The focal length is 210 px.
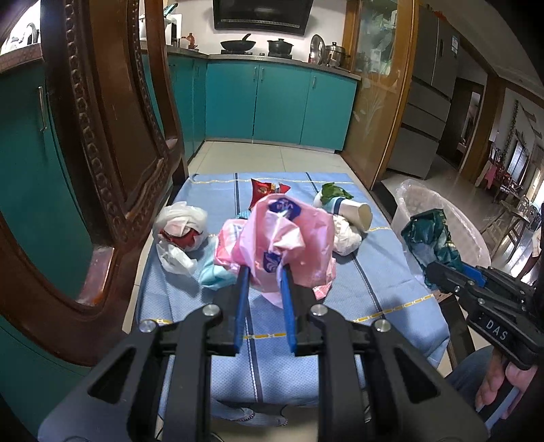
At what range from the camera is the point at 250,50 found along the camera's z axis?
1.49 meters

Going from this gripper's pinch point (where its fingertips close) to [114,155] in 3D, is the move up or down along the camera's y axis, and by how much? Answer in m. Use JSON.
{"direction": "up", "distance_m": 0.100}

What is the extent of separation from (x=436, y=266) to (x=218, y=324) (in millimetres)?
189

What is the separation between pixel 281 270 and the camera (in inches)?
4.52

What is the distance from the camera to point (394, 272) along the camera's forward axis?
301 millimetres

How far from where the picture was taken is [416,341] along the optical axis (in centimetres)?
20.1

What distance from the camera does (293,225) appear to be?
0.12 meters

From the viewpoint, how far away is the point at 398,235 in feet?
1.19

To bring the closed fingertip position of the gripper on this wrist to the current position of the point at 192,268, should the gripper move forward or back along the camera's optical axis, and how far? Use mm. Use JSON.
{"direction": "forward", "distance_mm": 112}

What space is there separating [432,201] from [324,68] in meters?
1.53

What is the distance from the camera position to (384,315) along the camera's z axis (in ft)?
0.79

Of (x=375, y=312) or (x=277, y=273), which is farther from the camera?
(x=375, y=312)

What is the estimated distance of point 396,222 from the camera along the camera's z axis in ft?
1.24

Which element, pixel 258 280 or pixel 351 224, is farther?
pixel 351 224

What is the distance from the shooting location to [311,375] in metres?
0.18

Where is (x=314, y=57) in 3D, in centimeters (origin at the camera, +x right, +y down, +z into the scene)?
(48.1, -155.4, 151.1)

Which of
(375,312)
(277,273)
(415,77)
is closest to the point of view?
(277,273)

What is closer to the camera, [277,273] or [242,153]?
[277,273]

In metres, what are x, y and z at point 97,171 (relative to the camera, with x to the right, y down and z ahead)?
(-0.145, -0.042, 0.136)

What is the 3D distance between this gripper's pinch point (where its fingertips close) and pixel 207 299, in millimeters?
149

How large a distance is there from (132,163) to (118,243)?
0.318 feet

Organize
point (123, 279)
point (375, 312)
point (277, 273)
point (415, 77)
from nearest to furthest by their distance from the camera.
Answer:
point (277, 273) < point (123, 279) < point (375, 312) < point (415, 77)

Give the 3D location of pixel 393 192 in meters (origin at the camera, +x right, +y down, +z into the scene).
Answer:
(0.992, -0.213, 1.380)

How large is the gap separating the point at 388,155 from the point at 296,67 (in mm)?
1007

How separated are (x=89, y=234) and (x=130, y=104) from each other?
16.2 cm

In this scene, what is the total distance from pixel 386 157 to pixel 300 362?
1.55 m

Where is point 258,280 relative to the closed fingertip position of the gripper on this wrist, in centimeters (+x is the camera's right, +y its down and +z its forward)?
(-0.3, 0.1, -0.8)
